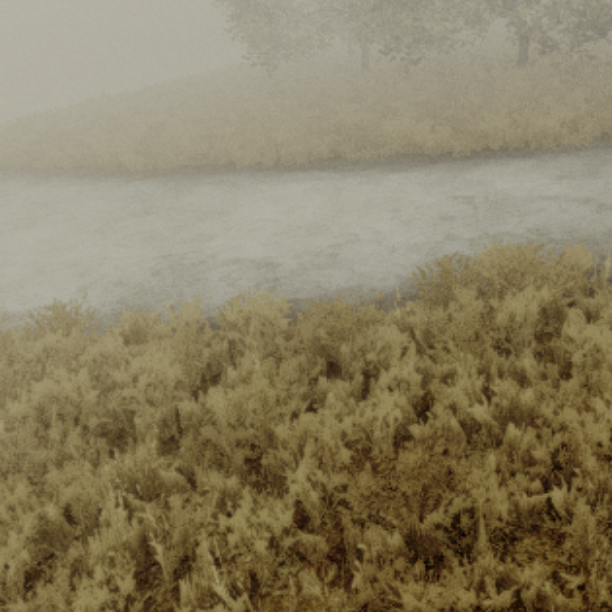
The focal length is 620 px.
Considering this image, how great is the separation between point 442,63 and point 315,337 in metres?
21.2

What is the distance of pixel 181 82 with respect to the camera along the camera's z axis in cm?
3378

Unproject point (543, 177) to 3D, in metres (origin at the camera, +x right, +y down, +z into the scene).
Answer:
(4.25, -2.33, 10.85)

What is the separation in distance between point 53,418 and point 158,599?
175 centimetres

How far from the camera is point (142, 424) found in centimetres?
545

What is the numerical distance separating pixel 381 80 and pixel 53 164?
11.6 metres

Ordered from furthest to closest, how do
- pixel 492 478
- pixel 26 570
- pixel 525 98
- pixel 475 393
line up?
pixel 525 98
pixel 475 393
pixel 26 570
pixel 492 478

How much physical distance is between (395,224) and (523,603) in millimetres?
6717

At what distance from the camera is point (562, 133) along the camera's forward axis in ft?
40.4

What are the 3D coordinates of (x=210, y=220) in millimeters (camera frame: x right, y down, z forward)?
(-1772, -1653, 11528)

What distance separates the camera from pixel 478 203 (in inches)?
401

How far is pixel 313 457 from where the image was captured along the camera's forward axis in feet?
14.9

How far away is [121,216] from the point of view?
41.2 feet

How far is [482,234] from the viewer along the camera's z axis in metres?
8.94

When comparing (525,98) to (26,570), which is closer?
(26,570)

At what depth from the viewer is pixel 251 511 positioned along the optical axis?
14.0 ft

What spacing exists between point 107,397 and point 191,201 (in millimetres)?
7363

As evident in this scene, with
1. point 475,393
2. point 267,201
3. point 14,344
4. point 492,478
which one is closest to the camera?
point 492,478

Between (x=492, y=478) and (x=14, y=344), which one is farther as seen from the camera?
(x=14, y=344)

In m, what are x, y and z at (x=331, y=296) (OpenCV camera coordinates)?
(0.31, -0.17, 7.74)

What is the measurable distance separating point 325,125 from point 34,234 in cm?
728

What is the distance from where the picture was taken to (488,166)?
39.1ft

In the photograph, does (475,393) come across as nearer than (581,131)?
Yes
